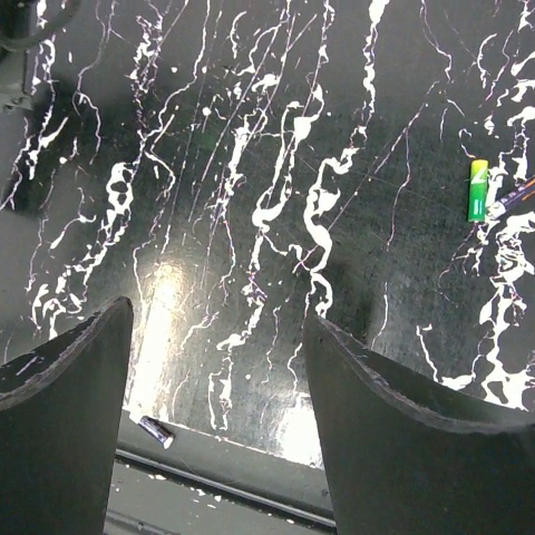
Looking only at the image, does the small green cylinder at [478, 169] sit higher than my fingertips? yes
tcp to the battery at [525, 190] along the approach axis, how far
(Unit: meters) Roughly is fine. 0.15 meters
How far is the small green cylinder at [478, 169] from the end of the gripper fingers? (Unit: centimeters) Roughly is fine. 26 centimeters
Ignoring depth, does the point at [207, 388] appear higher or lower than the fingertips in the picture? lower
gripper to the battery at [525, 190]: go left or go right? right
